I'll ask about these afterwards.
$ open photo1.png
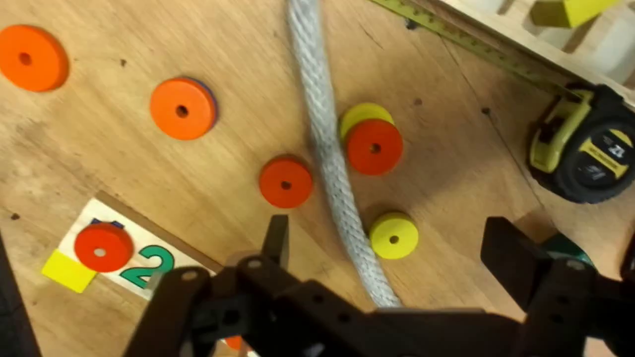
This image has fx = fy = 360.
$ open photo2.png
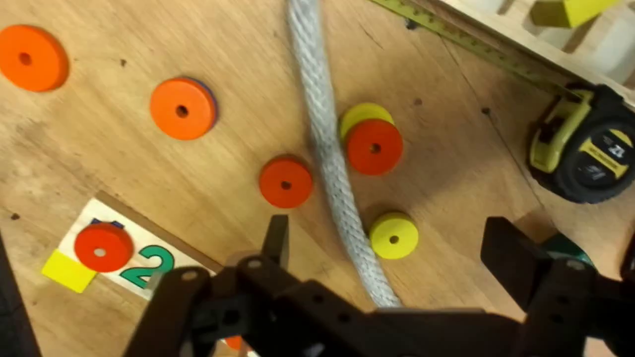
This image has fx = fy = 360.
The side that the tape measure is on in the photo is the right.
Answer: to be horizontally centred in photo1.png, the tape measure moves left.
